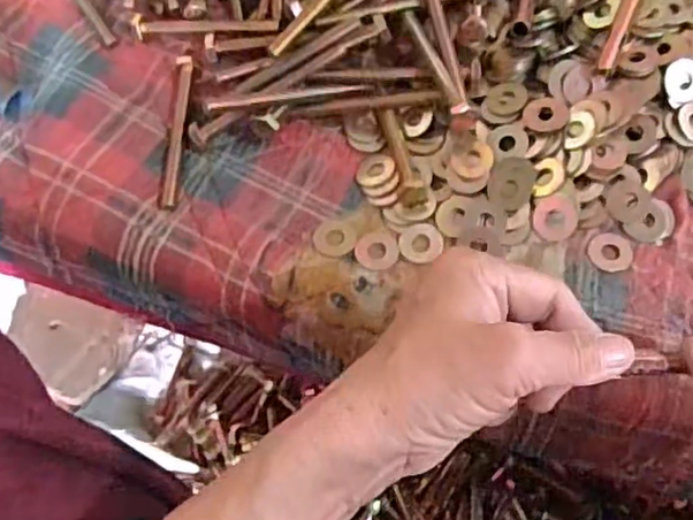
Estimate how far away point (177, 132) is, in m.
0.428
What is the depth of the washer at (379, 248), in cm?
39.7
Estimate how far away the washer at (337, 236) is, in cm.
40.3
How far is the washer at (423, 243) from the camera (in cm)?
39.9
